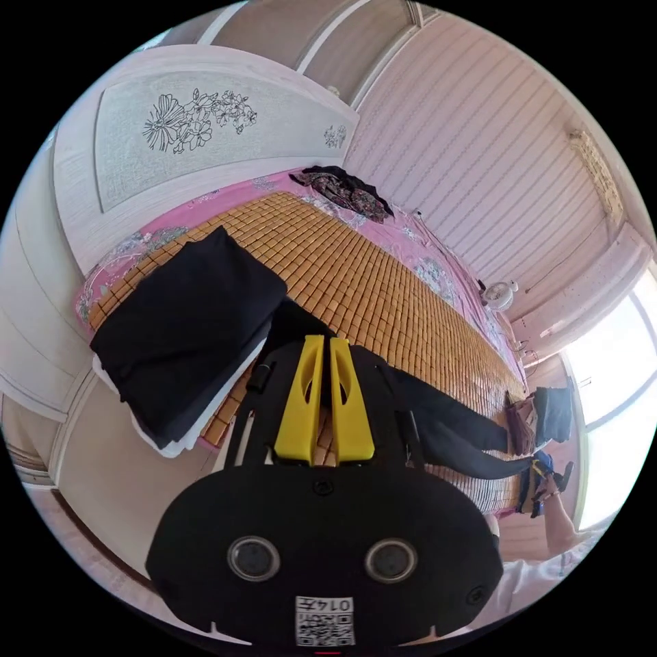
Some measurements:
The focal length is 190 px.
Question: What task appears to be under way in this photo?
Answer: Clothes appear to be being folded on a bed.

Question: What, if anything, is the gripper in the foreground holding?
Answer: Nothing, as far as can be seen.

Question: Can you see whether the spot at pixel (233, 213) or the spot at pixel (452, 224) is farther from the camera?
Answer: spot at pixel (452, 224)

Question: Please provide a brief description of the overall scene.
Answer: This fisheye view shows a bedroom with a bed covered by a brown tiled mat over pink floral bedding. Dark garments lie on the bed, and a pale headboard with a floral design, a pink panelled wall and a bright window surround it. A black gripper with yellow jaws is in the foreground, and a person's arm is visible at the right.

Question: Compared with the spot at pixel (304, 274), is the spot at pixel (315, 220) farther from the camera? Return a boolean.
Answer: true

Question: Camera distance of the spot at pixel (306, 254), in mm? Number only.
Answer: 573

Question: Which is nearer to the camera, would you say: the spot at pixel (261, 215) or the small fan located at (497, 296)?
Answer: spot at pixel (261, 215)

